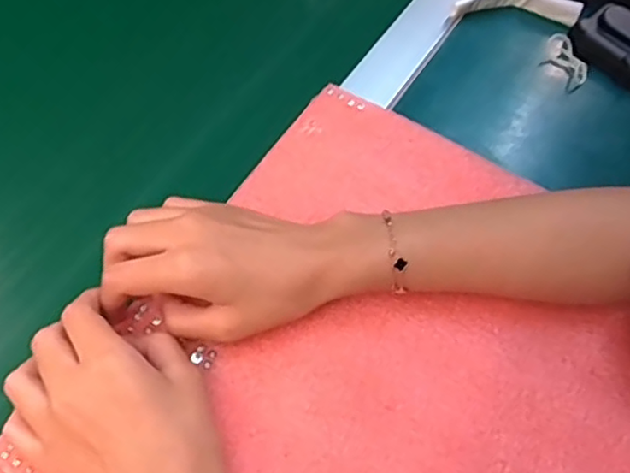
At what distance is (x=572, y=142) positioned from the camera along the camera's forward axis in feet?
1.40

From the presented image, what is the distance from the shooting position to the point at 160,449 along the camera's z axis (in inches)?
11.34

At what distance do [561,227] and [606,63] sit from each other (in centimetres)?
18.6

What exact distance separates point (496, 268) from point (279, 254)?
115mm

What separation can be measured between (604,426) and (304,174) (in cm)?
22.5

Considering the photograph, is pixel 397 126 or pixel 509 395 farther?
pixel 397 126

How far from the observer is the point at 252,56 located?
125.5 cm

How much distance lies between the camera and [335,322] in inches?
14.08

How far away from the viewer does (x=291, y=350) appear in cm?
34.9

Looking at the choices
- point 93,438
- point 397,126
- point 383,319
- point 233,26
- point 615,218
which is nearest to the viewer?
point 93,438

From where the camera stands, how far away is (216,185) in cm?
145.9

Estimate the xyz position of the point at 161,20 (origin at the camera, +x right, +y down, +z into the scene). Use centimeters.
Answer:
(-27.0, -38.1, 113.2)

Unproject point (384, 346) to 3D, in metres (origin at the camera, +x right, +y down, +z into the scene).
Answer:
(0.039, 0.061, 0.350)

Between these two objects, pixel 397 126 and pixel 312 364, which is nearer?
pixel 312 364

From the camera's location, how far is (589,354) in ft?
1.14

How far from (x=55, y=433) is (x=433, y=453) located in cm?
18.2

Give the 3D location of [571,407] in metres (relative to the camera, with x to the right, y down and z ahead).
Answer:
(0.138, 0.092, 0.334)

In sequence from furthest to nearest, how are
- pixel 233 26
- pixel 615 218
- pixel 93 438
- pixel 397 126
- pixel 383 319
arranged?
pixel 233 26 → pixel 397 126 → pixel 383 319 → pixel 615 218 → pixel 93 438

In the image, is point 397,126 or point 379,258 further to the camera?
point 397,126

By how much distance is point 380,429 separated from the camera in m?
0.33

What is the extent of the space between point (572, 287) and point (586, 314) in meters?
0.03

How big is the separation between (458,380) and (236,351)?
0.402ft

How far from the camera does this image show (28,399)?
311 mm
